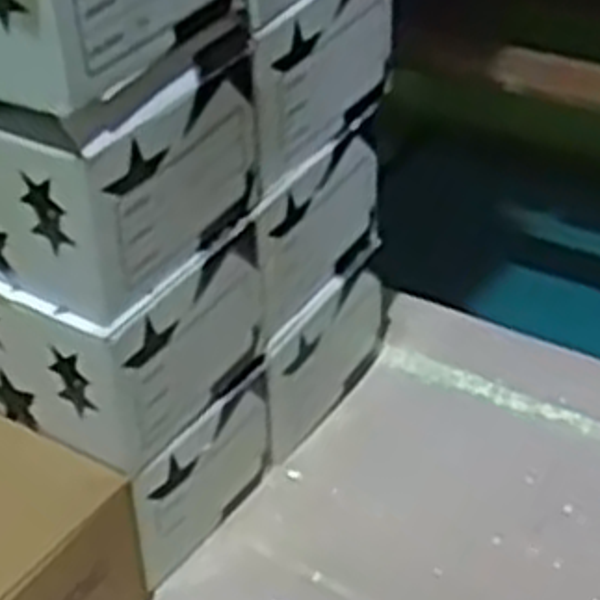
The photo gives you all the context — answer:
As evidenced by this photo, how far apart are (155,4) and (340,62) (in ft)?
0.54

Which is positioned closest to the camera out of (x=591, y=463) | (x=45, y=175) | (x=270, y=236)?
(x=45, y=175)

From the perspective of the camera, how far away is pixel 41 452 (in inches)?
25.42

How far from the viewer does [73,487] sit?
0.63 metres

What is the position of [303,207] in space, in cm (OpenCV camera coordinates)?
(0.2, -5.0, 70.8)

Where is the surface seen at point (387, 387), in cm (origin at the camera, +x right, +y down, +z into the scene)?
(5.4, 5.4, 81.5)

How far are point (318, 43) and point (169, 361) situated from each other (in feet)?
0.58

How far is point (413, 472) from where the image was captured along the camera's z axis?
75.7 cm

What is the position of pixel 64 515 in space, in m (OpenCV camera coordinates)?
(-0.113, 0.103, 0.613)

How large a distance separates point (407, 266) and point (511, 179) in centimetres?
12.9

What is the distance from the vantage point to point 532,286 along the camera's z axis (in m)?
1.21

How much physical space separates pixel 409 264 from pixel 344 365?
0.45 meters

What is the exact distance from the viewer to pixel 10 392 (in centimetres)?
66.1

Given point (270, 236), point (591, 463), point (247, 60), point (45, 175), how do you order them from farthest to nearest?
1. point (591, 463)
2. point (270, 236)
3. point (247, 60)
4. point (45, 175)

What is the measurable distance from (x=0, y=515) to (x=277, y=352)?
0.19 metres

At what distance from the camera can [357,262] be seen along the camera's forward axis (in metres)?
0.78

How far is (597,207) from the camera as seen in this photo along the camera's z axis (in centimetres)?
123.6

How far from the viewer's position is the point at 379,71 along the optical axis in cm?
72.5

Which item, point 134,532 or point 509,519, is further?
point 509,519

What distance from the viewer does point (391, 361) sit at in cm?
84.8

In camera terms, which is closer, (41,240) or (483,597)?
(41,240)

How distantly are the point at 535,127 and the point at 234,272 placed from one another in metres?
0.68
